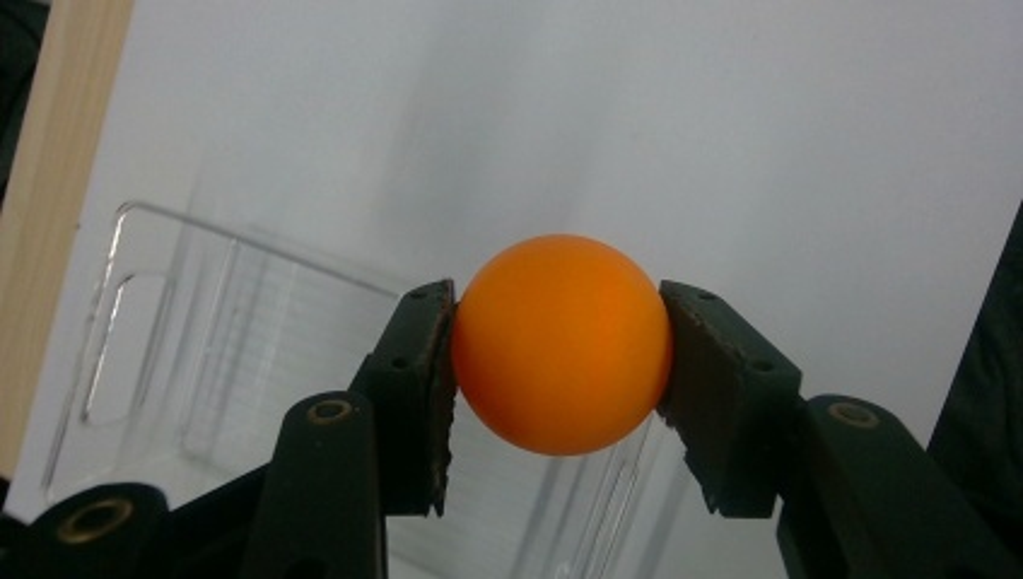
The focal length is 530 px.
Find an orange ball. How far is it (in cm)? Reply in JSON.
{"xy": [563, 331], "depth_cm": 7.6}
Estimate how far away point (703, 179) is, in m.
0.265
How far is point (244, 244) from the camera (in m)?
0.326
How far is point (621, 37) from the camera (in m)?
0.274
